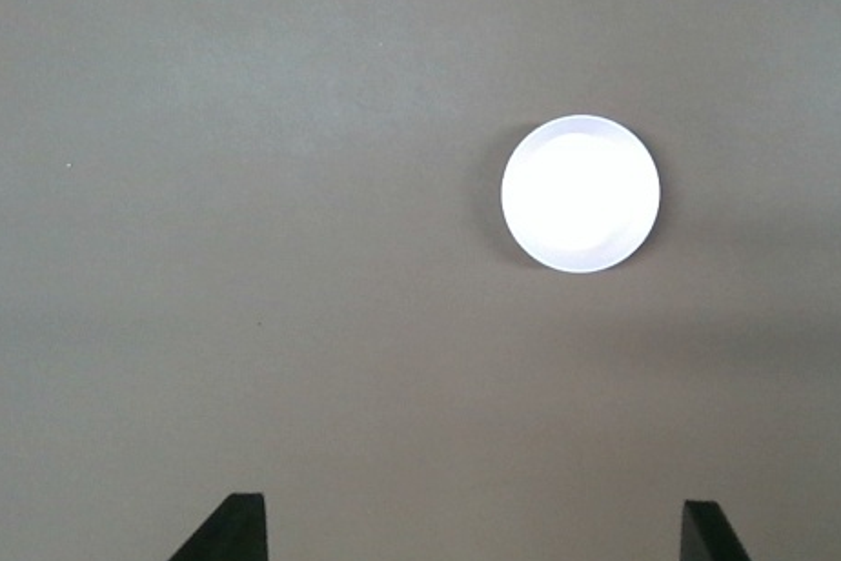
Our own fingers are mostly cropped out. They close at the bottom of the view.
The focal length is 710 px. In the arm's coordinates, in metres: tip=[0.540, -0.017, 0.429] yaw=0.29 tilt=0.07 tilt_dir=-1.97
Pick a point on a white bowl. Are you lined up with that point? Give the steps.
White bowl: at (581, 193)
Spot straight below the gripper: (529, 274)
Gap right in the picture: about 0.043 m
Gap up in the picture: about 0.067 m
Picture right, in the arm's axes = (cos(yaw), sin(yaw)) = (cos(0.29), sin(0.29)) = (0.958, 0.286)
Picture up, in the arm's axes = (-sin(yaw), cos(yaw)) = (-0.286, 0.958)
Move = gap right * picture right + gap up * picture up = 0.043 * (0.958, 0.286) + 0.067 * (-0.286, 0.958) = (0.022, 0.076) m
Target = tip + move = (0.540, -0.017) + (0.022, 0.076) = (0.562, 0.059) m
Distance to move = sqrt(0.022^2 + 0.076^2) = 0.079 m
Lined up (within 0.02 m)? 0.079 >= 0.02, so no
